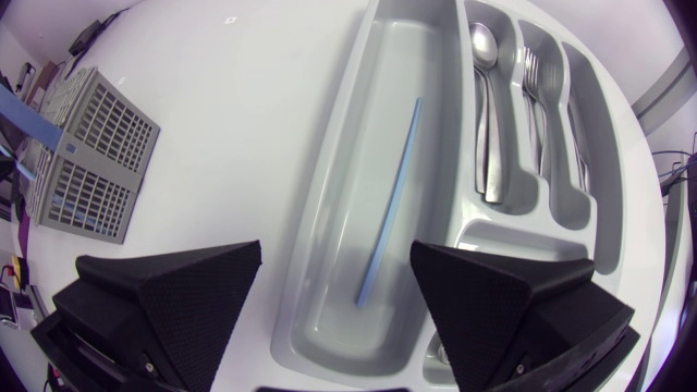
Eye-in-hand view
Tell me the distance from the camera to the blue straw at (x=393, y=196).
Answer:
180 millimeters
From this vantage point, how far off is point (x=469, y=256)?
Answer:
66 millimeters
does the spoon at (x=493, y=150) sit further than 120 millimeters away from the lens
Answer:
Yes
